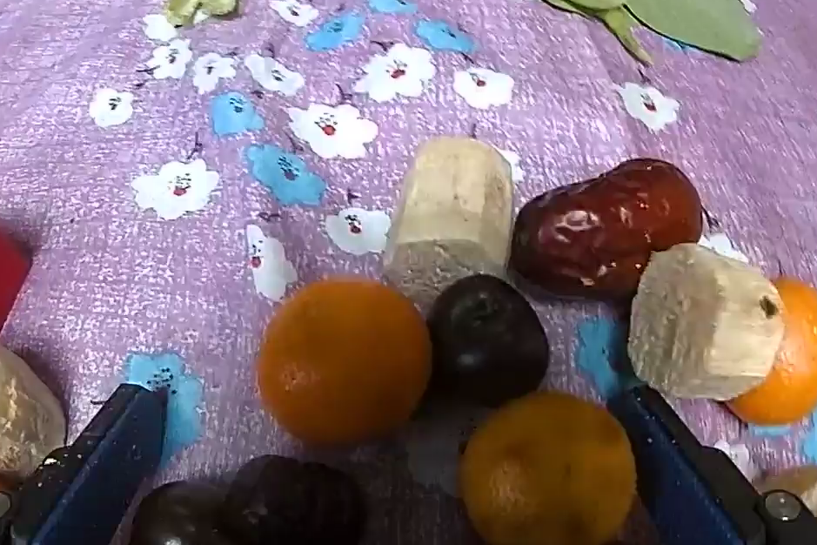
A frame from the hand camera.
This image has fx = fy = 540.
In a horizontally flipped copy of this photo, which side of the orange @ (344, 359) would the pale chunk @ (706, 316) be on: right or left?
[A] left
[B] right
[A] left
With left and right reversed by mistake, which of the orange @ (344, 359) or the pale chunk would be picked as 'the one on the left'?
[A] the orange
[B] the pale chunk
[B] the pale chunk
